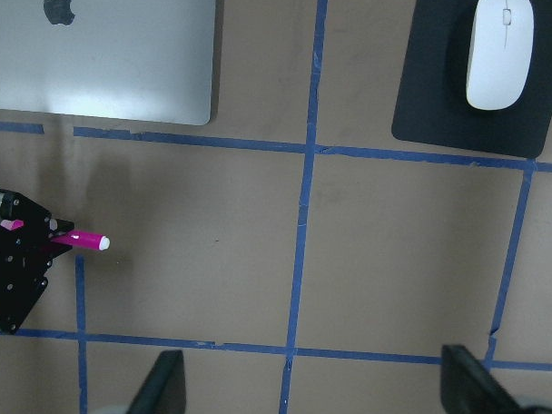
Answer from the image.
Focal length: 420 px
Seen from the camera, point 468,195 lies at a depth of 45.6 centimeters.
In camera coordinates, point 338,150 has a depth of 44.5 centimeters.
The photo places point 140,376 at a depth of 51.0 centimeters.
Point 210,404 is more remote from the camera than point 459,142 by 7.6 centimeters.
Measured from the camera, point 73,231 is 42.9 centimeters away.
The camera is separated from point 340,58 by 42.3 centimeters.
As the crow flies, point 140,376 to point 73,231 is 20.1 centimeters.
